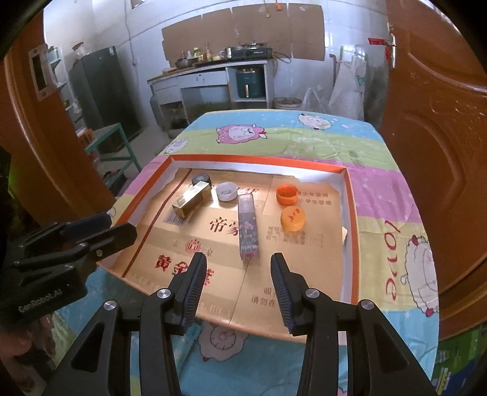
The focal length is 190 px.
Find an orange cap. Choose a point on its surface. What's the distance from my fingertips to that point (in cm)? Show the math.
Where the fingertips would meet: pixel (241, 260), depth ~ 12.9 cm
Orange cap: pixel (293, 217), depth ~ 21.0 cm
Ahead = object depth - fingertip depth = 21.0 - 12.9 = 8.1 cm
Right of the fingertips ~ 6.0 cm
Down from the fingertips ~ -2.6 cm
Straight-line distance = sqrt(ahead**2 + right**2 + down**2) = sqrt(8.1**2 + 6.0**2 + (-2.6)**2) = 10.4 cm
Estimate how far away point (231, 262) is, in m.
0.201
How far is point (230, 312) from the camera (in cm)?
16.5
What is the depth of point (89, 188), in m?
0.251
